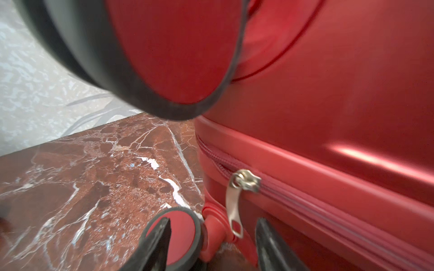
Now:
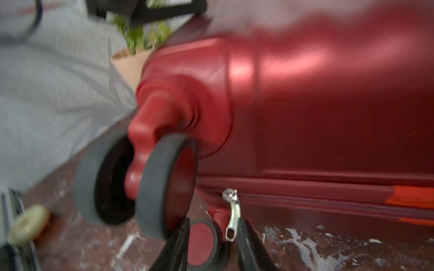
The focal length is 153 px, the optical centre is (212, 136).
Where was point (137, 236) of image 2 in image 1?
out of view
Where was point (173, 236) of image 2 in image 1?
on the gripper
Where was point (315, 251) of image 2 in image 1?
out of view
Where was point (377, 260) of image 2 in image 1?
out of view
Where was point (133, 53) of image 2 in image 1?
hidden
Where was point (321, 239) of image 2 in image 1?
out of view
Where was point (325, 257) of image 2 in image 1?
out of view
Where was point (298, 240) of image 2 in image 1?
out of view
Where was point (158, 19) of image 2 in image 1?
moved
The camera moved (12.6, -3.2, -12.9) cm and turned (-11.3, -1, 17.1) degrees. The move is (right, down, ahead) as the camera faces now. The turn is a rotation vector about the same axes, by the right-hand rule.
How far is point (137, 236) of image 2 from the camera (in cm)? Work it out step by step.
Match in image 1: out of view, so can't triangulate
Depth ~ 28.0 cm
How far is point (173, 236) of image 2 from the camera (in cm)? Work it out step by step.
Match in image 1: it moves with the camera, so can't triangulate
Depth ~ 7.5 cm
